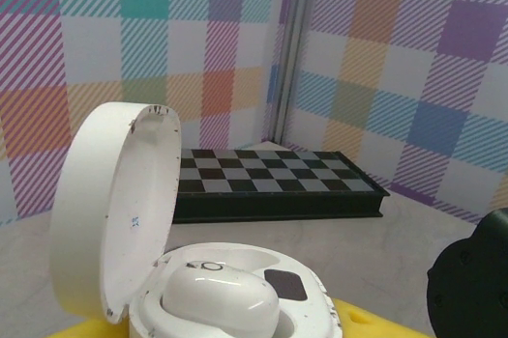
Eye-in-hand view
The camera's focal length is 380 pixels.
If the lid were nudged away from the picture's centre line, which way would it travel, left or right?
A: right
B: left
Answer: B
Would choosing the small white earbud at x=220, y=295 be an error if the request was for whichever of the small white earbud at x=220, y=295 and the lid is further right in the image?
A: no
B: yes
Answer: A
